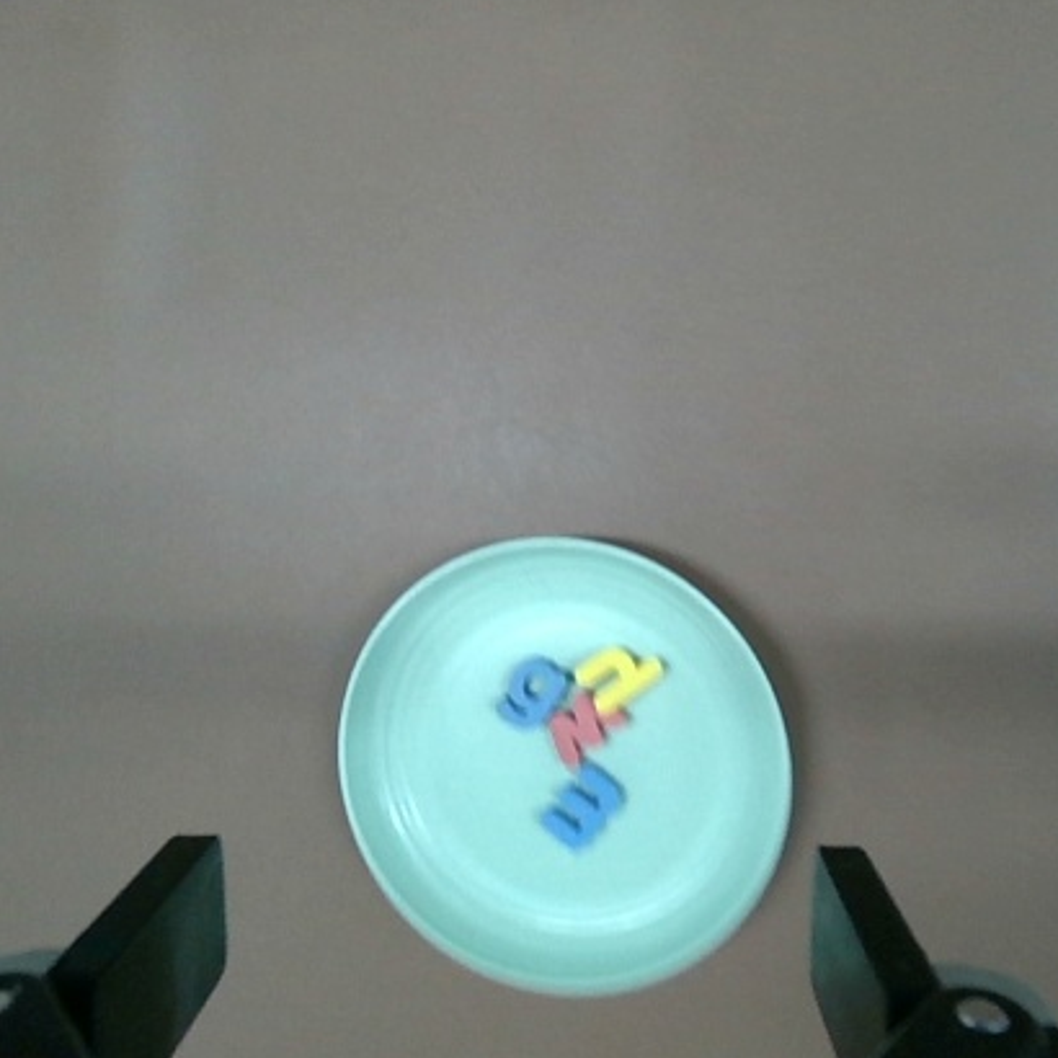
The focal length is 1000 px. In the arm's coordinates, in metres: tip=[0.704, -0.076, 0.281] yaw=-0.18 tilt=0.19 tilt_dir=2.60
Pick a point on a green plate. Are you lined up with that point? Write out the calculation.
Green plate: pixel (589, 868)
Going straight down, the gripper lands at: (677, 643)
Offset right in the image ~ -0.043 m
Offset up in the image ~ -0.104 m
Image right, in the arm's axes = (cos(yaw), sin(yaw)) = (cos(-0.18), sin(-0.18)) = (0.984, -0.179)
Image up, in the arm's axes = (-sin(yaw), cos(yaw)) = (0.179, 0.984)
Move = offset right * image right + offset up * image up = -0.043 * (0.984, -0.179) + (-0.104) * (0.179, 0.984) = (-0.061, -0.095) m
Goal = tip + move = (0.704, -0.076) + (-0.061, -0.095) = (0.643, -0.171) m
Distance to move = sqrt((-0.061)**2 + (-0.095)**2) = 0.113 m
Lined up (within 0.02 m)? 0.113 >= 0.02, so no
